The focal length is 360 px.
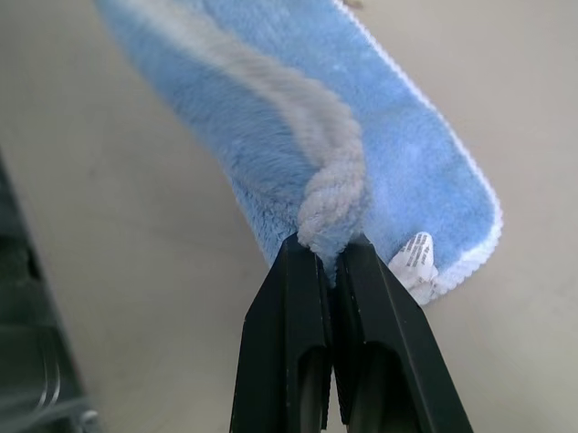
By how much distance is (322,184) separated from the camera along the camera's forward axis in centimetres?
7.8

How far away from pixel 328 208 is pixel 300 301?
0.067ft

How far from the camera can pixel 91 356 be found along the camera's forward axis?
0.428 ft

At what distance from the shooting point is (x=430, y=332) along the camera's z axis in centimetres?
6.4

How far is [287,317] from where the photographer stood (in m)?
0.063

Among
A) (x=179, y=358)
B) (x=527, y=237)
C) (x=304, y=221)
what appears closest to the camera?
(x=304, y=221)

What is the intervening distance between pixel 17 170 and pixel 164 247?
0.078 meters

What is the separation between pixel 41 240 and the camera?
0.480 feet

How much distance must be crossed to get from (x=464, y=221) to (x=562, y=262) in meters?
0.059

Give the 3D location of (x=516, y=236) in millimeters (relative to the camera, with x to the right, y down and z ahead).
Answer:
(116, 10, 184)

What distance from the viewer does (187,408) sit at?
126 mm

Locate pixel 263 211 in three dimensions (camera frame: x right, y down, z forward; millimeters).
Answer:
(-7, -2, 100)

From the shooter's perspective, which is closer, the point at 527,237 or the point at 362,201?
the point at 362,201

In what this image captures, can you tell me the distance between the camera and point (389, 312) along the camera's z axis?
64 mm

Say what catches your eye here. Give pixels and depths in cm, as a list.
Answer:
- small white label [415,257]: 16.1 cm

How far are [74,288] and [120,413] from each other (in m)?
0.050

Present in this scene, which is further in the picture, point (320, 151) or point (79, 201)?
point (79, 201)

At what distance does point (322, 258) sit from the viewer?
0.241 ft
